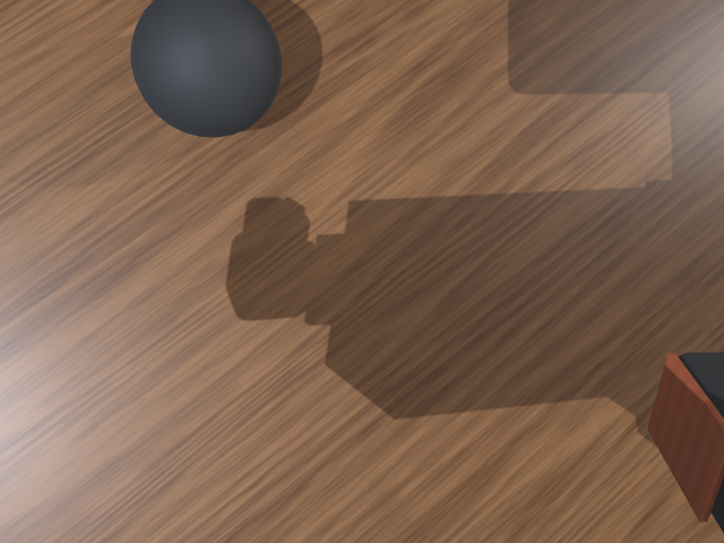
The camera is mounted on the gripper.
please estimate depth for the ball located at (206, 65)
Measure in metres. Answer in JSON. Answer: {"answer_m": 0.151}
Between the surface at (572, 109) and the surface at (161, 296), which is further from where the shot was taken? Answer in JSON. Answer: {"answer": "surface at (572, 109)"}
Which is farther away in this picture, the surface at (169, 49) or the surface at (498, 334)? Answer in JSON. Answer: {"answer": "surface at (498, 334)"}
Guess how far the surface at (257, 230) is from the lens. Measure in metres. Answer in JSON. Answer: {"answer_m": 0.192}
